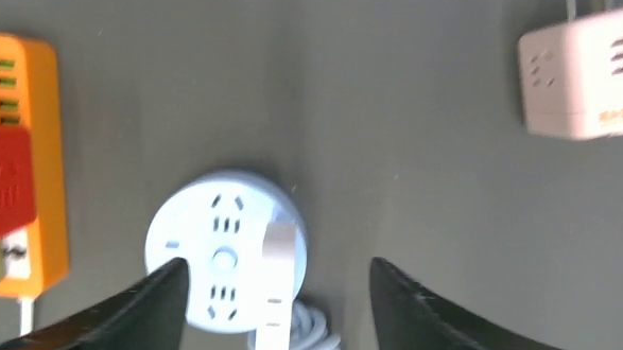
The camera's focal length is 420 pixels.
In a left-right mirrored copy of the photo, which side of the orange power strip located at 3,73 is the white adapter located at 573,62 on, right or left?
Answer:
left
If the orange power strip located at 3,73 and the white adapter located at 573,62 swapped places, would the orange power strip located at 3,73 end up farther right in the picture?
Answer:
yes
